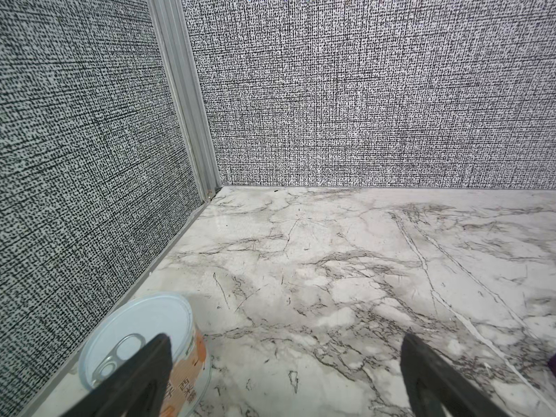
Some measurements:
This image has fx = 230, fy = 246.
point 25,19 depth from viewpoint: 23.5 cm.
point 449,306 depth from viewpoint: 23.5 cm.
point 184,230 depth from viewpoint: 39.3 cm.
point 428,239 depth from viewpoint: 31.7 cm.
